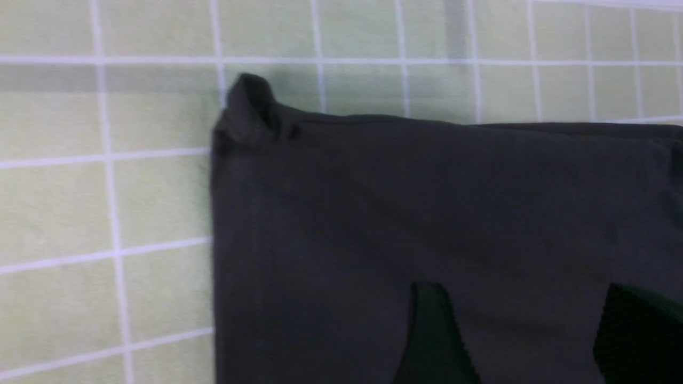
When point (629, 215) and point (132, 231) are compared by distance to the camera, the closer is point (132, 231).
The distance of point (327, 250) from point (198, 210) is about 6 centimetres.
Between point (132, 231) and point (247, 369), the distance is 8 centimetres.
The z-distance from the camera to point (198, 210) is 21 centimetres.
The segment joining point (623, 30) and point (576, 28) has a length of 4 centimetres.
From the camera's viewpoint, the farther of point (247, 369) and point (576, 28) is point (576, 28).
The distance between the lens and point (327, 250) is 22 centimetres.
